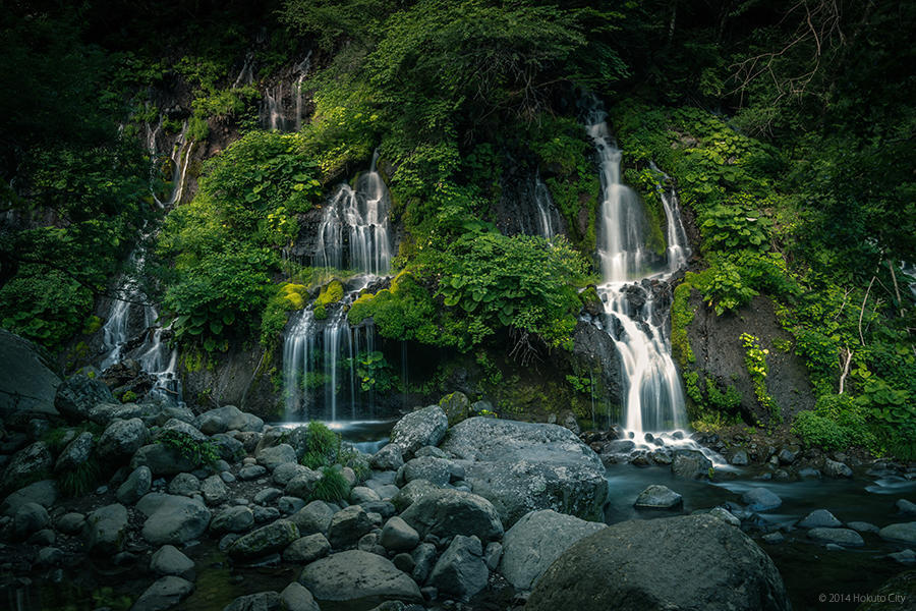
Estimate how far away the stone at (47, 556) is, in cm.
493.4
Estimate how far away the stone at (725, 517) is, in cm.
615.6
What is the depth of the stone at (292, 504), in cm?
614.1
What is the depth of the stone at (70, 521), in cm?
541.4
